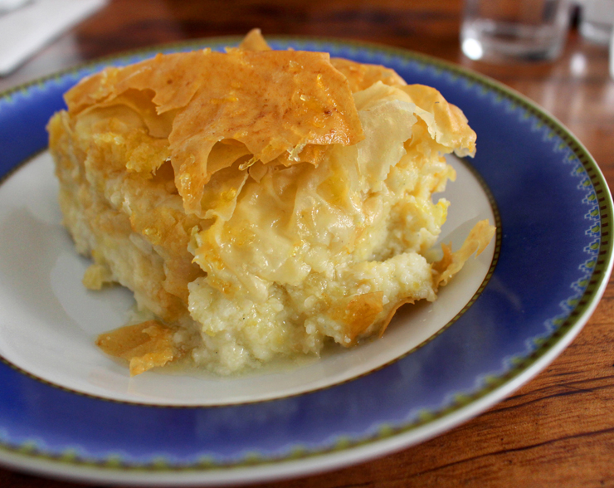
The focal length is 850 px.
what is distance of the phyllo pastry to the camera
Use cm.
22.4 cm
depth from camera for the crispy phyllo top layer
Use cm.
22.9 cm
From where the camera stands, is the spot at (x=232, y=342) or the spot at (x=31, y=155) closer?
The spot at (x=232, y=342)
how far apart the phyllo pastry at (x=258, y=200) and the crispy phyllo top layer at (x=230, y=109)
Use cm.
2.6 cm
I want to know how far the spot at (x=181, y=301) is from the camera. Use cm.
24.3 cm
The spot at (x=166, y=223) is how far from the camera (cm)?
23.0 cm
